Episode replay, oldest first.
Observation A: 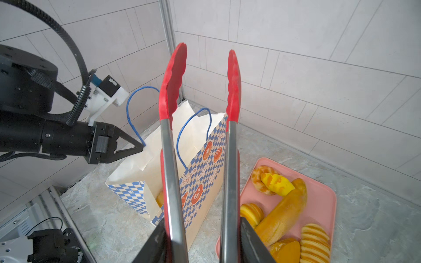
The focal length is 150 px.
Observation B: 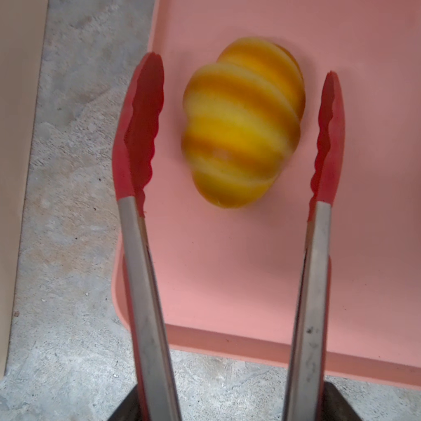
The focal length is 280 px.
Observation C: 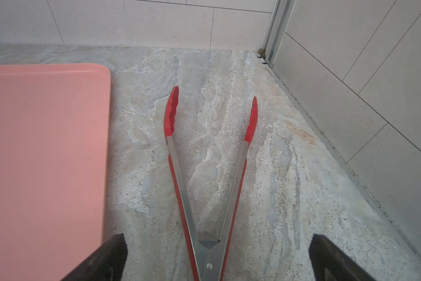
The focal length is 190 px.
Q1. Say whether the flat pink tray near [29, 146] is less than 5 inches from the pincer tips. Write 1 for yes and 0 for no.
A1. 0

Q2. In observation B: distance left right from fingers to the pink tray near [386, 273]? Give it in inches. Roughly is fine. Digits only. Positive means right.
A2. 4

